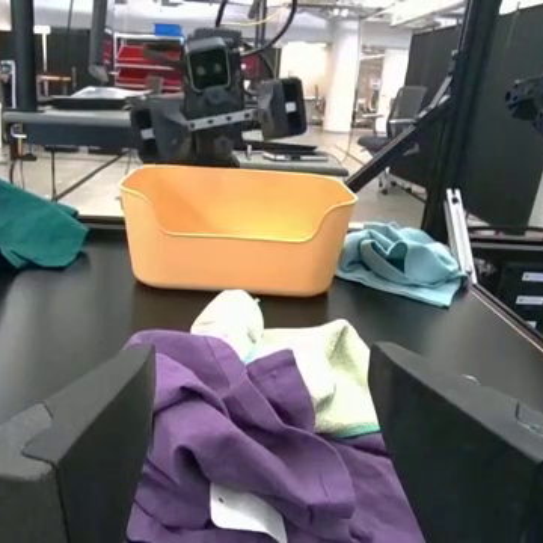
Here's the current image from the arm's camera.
Question: The white tag @ (240, 512): does the gripper go up or down in its camera picture to point straight at it? Return JSON.
Answer: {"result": "down"}

Question: In the approach direction, what's the distance between the fingertips and the white tag @ (240, 512)? Give it in cm. Return JSON.
Answer: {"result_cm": 10}

